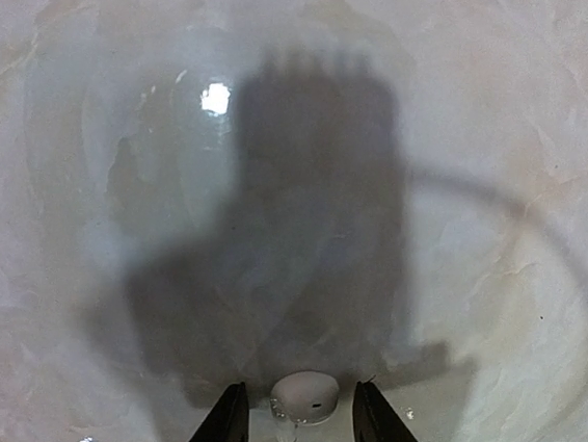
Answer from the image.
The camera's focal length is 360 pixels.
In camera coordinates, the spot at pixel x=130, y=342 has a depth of 8.8 cm.
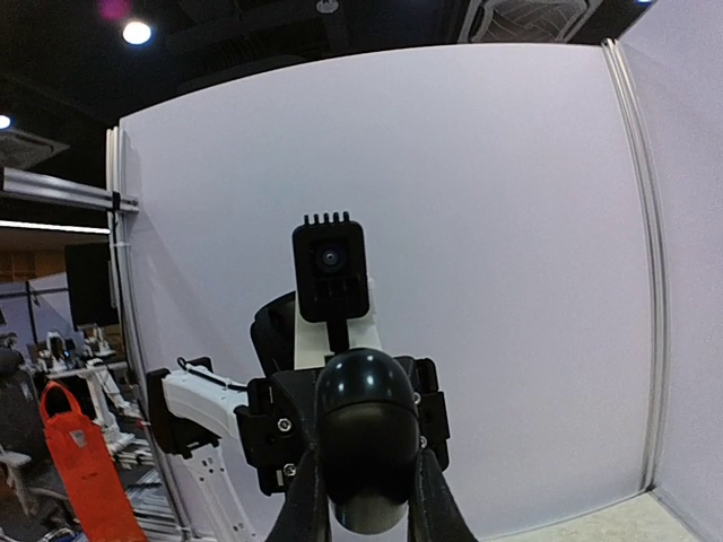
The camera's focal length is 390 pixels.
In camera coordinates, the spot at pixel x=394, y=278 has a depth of 64.0 cm.
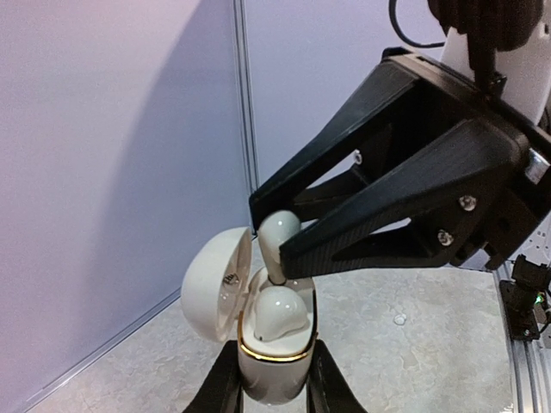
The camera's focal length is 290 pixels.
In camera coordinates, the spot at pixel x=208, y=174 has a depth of 76.7 cm.
